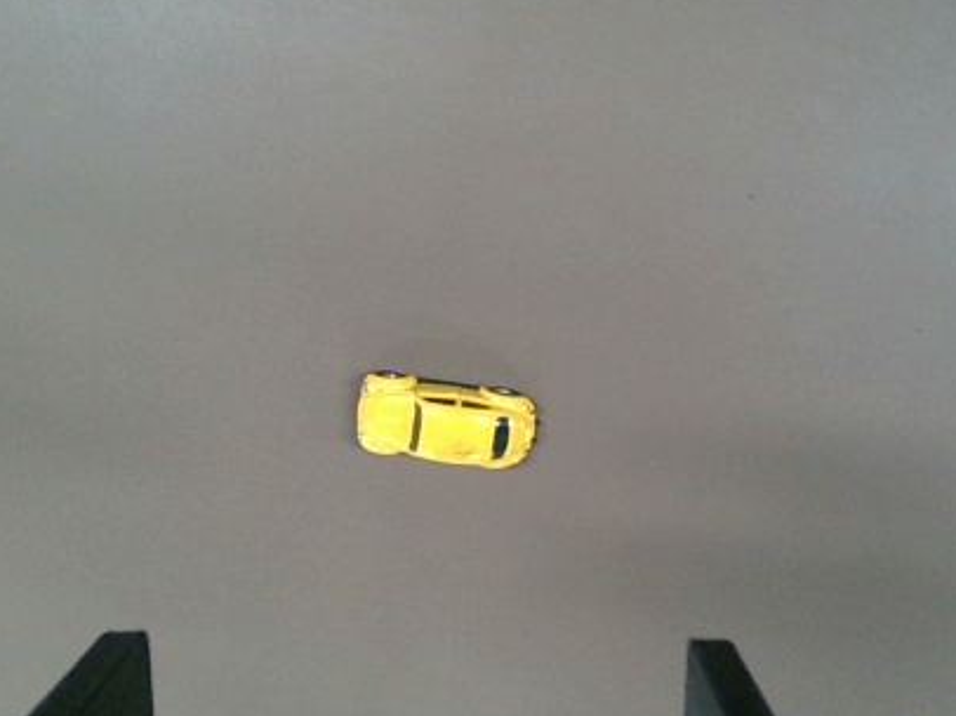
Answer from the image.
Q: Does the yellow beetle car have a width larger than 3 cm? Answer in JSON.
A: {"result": true}
